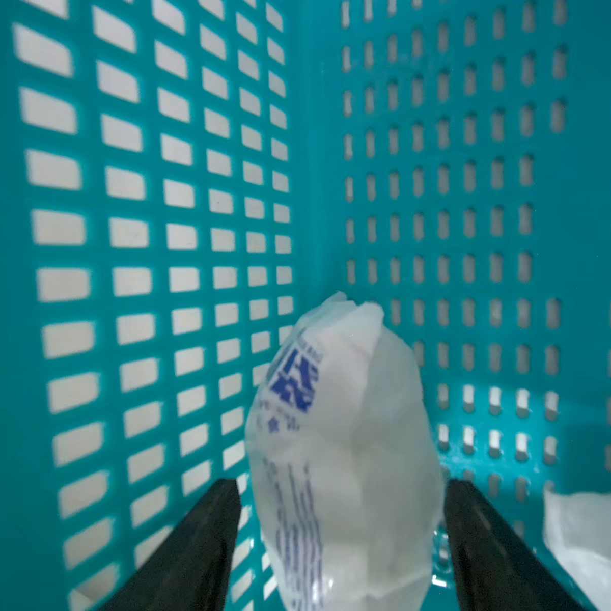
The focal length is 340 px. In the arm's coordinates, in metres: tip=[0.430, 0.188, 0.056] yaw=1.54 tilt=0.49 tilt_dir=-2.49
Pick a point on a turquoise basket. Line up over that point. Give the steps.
Turquoise basket: at (545, 172)
Where the gripper would land: (338, 499)
Gap right in the picture ≈ 0.056 m
Gap up in the picture ≈ 0.090 m
Picture right, in the arm's axes = (cos(yaw), sin(yaw)) = (cos(1.54), sin(1.54)) = (0.031, 1.000)
Picture up, in the arm's axes = (-sin(yaw), cos(yaw)) = (-1.000, 0.031)
Move = gap right * picture right + gap up * picture up = 0.056 * (0.031, 1.000) + 0.090 * (-1.000, 0.031) = (-0.088, 0.059) m
Target = tip + move = (0.430, 0.188) + (-0.088, 0.059) = (0.342, 0.247) m
Length of the move = sqrt((-0.088)^2 + 0.059^2) = 0.106 m
Lined up before the move (within 0.02 m)? 0.106 >= 0.02, so no
